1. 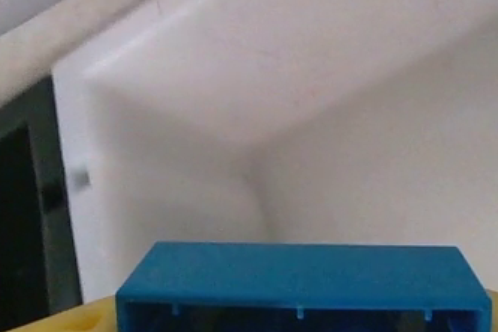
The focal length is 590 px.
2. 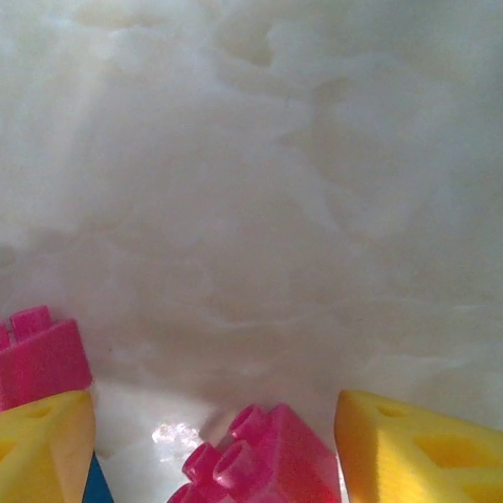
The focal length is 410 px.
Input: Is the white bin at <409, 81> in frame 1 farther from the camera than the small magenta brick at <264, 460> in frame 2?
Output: Yes.
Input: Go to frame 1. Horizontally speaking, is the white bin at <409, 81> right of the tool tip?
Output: Yes.
